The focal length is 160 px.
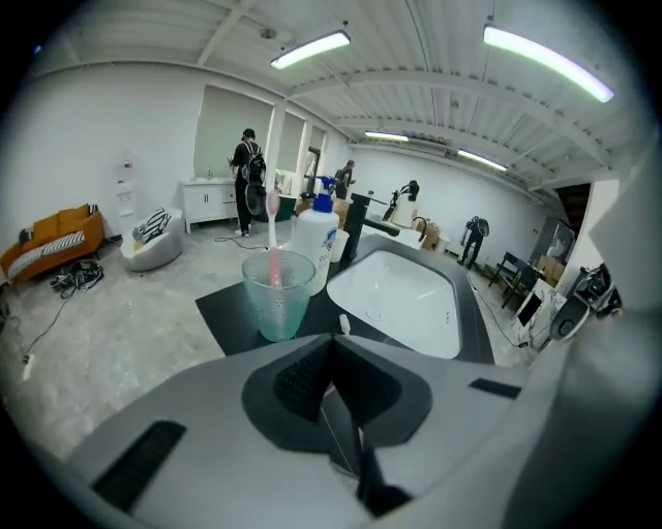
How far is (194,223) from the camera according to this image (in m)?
2.326

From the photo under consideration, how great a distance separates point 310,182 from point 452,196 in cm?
408.6

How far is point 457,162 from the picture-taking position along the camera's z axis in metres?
2.825

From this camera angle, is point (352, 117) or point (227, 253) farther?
point (352, 117)

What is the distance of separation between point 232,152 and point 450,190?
5.161m

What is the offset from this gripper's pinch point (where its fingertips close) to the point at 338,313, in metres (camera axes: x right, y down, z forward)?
(0.008, 0.051, 0.188)

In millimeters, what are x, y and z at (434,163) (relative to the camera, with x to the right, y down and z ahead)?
(2818, -2625, 3330)

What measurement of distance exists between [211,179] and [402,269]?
3.132 m

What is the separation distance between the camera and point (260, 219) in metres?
3.001

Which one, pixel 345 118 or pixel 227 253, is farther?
pixel 345 118

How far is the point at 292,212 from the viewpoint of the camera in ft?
11.450

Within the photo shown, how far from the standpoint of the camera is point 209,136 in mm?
1804

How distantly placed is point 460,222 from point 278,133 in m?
5.060

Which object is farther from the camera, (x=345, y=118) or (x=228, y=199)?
(x=345, y=118)

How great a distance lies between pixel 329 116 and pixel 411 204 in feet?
10.830

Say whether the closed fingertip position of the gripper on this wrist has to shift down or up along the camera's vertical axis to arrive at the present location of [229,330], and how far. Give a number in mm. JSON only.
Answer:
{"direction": "down", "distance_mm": 54}

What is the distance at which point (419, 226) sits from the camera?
147.65 inches

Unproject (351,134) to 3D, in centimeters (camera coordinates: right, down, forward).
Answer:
(63.8, -388.3, 399.6)

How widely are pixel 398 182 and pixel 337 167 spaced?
6.511 ft

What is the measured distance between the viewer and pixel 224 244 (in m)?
1.892

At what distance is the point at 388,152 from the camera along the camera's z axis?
12.819 ft

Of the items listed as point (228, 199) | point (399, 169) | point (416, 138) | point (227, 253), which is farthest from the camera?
point (399, 169)

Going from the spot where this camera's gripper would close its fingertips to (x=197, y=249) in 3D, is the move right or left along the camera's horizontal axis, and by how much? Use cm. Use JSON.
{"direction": "left", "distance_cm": 171.8}

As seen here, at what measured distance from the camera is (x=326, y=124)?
3492mm

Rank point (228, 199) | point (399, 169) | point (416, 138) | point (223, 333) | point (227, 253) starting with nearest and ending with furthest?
point (223, 333) < point (227, 253) < point (228, 199) < point (416, 138) < point (399, 169)

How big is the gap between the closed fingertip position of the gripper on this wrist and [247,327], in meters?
0.183

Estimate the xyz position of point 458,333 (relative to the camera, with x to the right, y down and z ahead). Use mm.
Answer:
(305, 173, 289)
